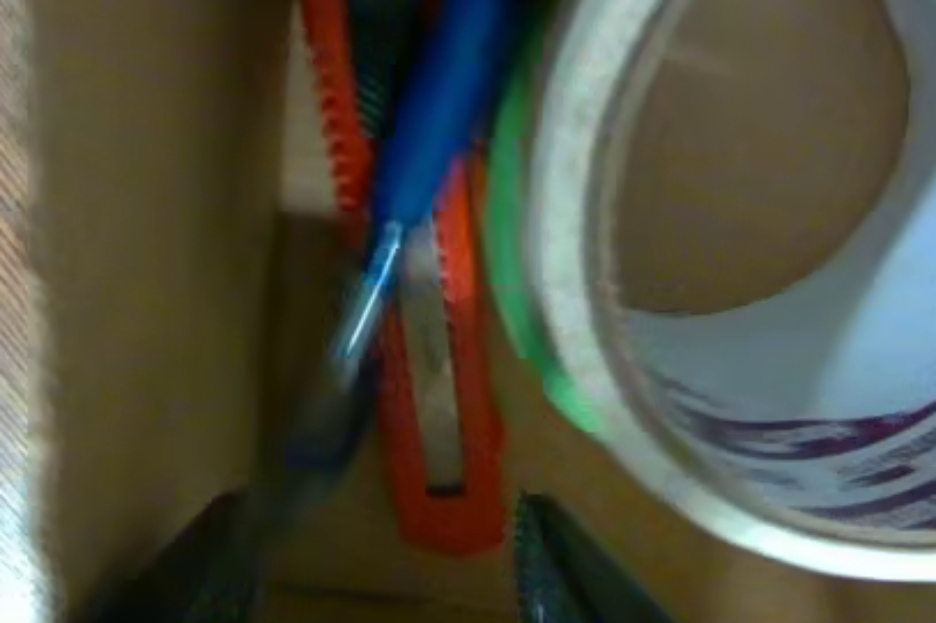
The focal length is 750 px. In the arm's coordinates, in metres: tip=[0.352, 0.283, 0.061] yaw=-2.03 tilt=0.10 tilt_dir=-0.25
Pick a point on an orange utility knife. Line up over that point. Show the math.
Orange utility knife: pixel (442, 396)
Going straight down, the gripper lands at: (396, 327)
Offset right in the picture ≈ 0.010 m
Offset up in the picture ≈ -0.016 m
Picture right, in the arm's axes = (cos(yaw), sin(yaw)) = (cos(-2.03), sin(-2.03)) = (-0.443, -0.896)
Picture up, in the arm's axes = (-sin(yaw), cos(yaw)) = (0.896, -0.443)
Move = offset right · picture right + offset up · picture up = 0.010 · (-0.443, -0.896) + (-0.016) · (0.896, -0.443) = (-0.019, -0.002) m
Target = tip + move = (0.352, 0.283) + (-0.019, -0.002) = (0.333, 0.281) m
Distance to move = √((-0.019)² + (-0.002)²) = 0.019 m
Already lined up (within 0.02 m)? 0.019 < 0.02, so yes
